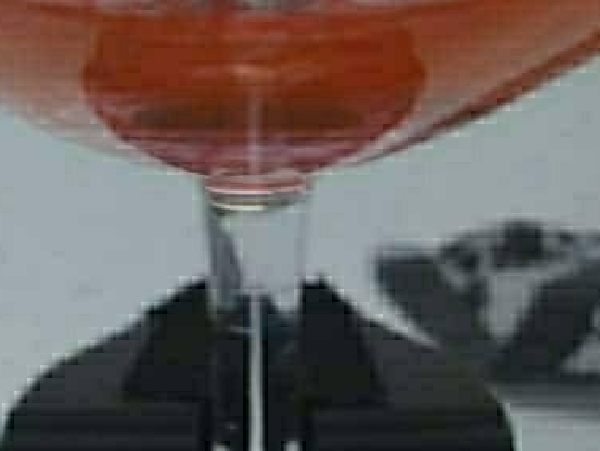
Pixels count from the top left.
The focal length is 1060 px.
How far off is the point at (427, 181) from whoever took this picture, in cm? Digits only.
30.0
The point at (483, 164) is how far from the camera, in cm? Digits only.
31.0
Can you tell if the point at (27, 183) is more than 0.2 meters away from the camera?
Yep
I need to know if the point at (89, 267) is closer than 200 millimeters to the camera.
Nope
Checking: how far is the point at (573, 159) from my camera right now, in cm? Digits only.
31.6
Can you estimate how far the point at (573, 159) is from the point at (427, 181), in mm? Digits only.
49
